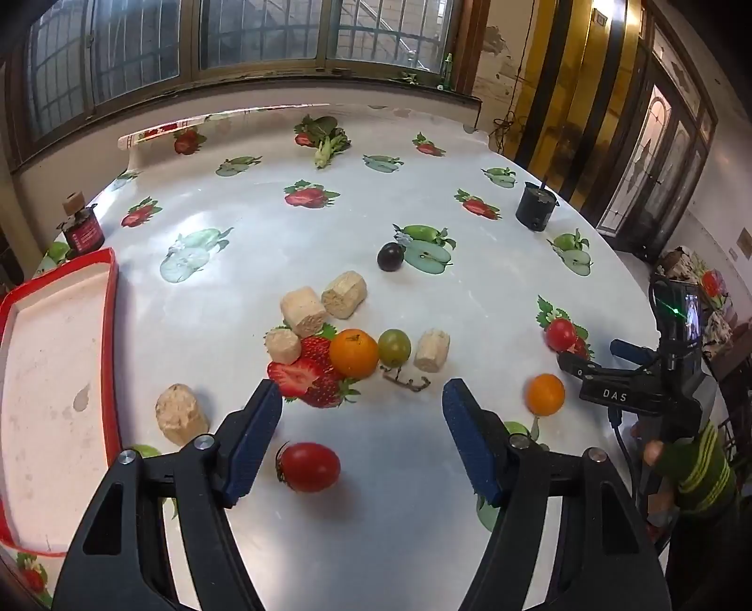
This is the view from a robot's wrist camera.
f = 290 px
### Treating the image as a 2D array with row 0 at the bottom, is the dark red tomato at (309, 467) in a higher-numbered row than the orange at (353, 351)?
no

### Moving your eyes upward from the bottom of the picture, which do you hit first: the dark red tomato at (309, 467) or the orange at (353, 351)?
the dark red tomato

